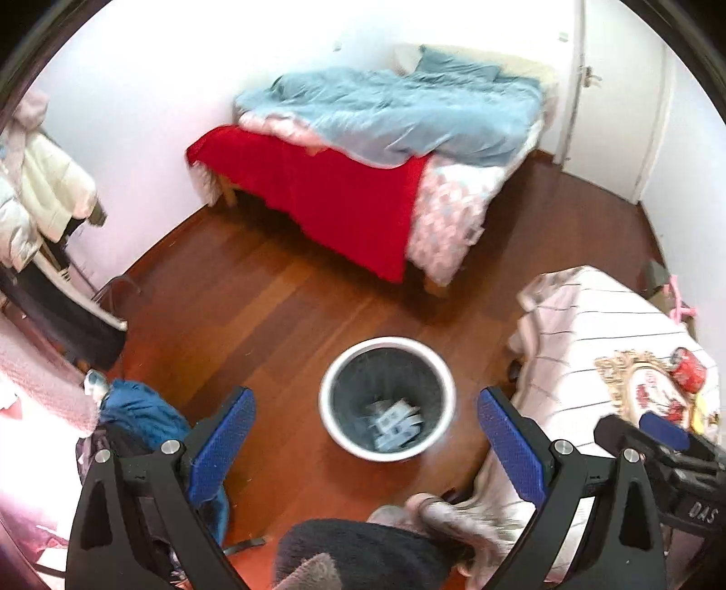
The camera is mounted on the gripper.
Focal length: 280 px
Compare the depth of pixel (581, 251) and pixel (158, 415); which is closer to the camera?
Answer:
Going with pixel (158, 415).
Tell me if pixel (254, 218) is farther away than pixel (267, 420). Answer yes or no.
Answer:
Yes
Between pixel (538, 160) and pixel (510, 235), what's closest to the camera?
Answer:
Closer: pixel (510, 235)
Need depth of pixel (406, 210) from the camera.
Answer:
Roughly 72.2 centimeters from the viewpoint.
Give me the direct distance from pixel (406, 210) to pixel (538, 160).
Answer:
Looks like 206.2 centimeters.
